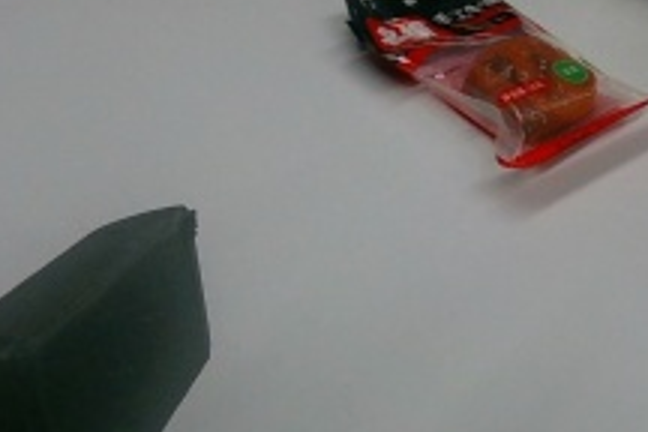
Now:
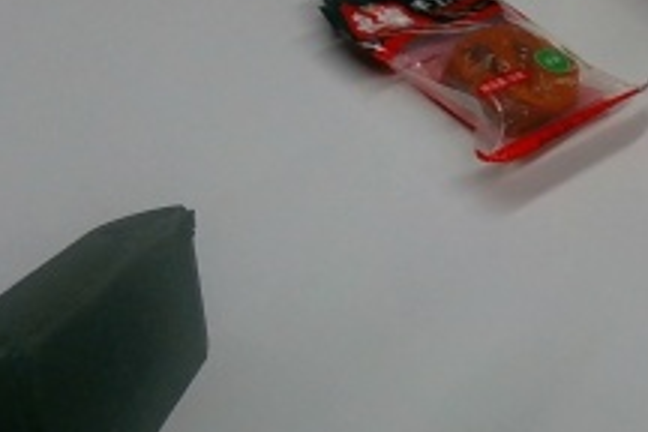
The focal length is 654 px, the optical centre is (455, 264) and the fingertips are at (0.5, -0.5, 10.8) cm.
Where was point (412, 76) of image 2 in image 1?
[435, 86]
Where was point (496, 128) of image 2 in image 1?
[516, 136]
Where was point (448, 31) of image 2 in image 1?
[469, 43]
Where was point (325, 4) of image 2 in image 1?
[351, 18]
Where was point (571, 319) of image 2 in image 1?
[586, 319]
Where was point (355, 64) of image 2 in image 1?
[380, 75]
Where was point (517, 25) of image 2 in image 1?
[536, 37]
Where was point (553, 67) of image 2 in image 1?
[571, 77]
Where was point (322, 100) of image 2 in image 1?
[345, 109]
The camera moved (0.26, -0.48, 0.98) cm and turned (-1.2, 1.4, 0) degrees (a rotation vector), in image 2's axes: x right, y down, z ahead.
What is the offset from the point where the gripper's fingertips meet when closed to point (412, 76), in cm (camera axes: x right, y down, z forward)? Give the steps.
Same point in image 1: (435, 86)
Lens distortion: small
With the camera's turn undone = (435, 86) rotated by (1.2, -1.4, 0) degrees = (419, 71)
Shift in x = 419 - 412 = 7 px, too small to triangulate
Depth: about 29.5 cm
Right of the camera = (x - centre x) * depth / focal length = (412 - 455) * 29.5 / 654 = -1.9 cm
Down from the camera = (y - centre y) * depth / focal length = (76 - 264) * 29.5 / 654 = -8.5 cm
From the fingertips = (right, down, depth) - fingertips = (-1.9, -8.5, 29.5) - (0.5, -0.5, 10.8) = (-2.4, -8.0, 18.7) cm
Between the fingers? no
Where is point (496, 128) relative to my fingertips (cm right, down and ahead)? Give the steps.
Same point in image 1: (516, 136)
Lens distortion: small
With the camera's turn undone = (516, 136) rotated by (1.2, -1.4, 0) degrees = (500, 122)
Shift in y = 122 - 128 = -6 px, too small to triangulate
Depth: about 26.8 cm
Right of the camera = (x - centre x) * depth / focal length = (496 - 455) * 26.8 / 654 = 1.7 cm
Down from the camera = (y - centre y) * depth / focal length = (128 - 264) * 26.8 / 654 = -5.6 cm
From the fingertips = (right, down, depth) - fingertips = (1.7, -5.6, 26.8) - (0.5, -0.5, 10.8) = (1.2, -5.1, 16.0) cm
Between the fingers? no
